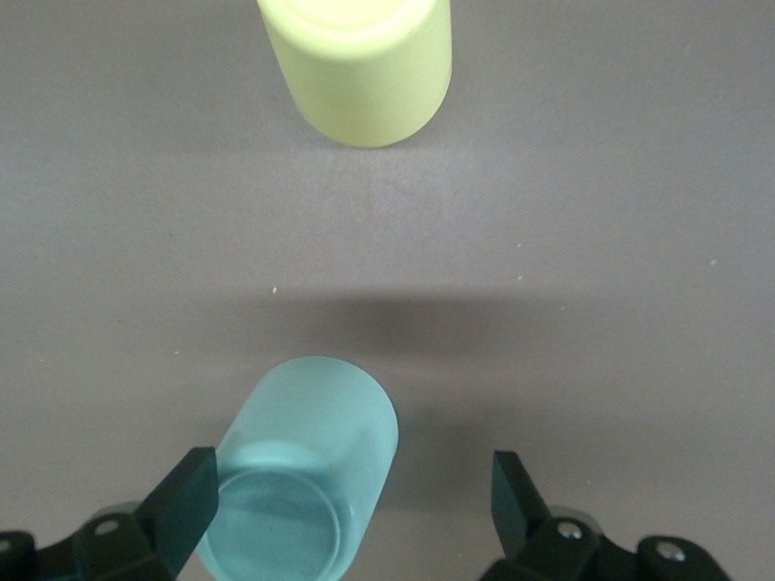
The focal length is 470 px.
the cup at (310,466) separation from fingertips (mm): 24
